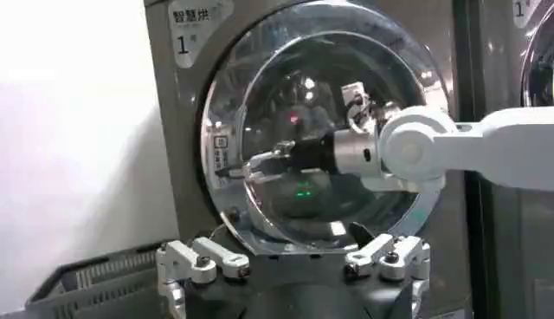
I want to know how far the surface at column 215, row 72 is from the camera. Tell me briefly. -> The camera is 20.9 inches from the surface at column 215, row 72.
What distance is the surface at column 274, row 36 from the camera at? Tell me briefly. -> I'd estimate 20.9 inches.
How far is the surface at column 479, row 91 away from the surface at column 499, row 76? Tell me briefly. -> 2.2 inches
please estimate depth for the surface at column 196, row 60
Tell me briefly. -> The depth is 21.4 inches.
